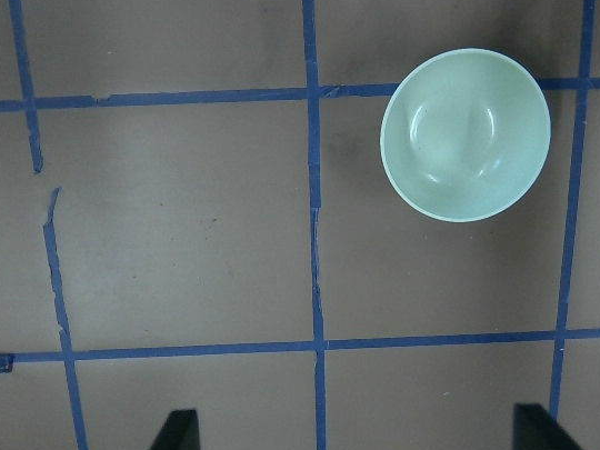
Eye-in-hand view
depth of the surface at 75,175 (centimeters)	47.3
viewer distance to the surface at 33,386 (centimeters)	52.3
the surface at 206,93 distance from viewpoint (centimeters)	45.6
the surface at 423,41 depth (centimeters)	44.6
range to the surface at 338,37 (centimeters)	44.5
the surface at 1,16 camera range (centimeters)	44.2
the surface at 315,63 depth value (centimeters)	45.0
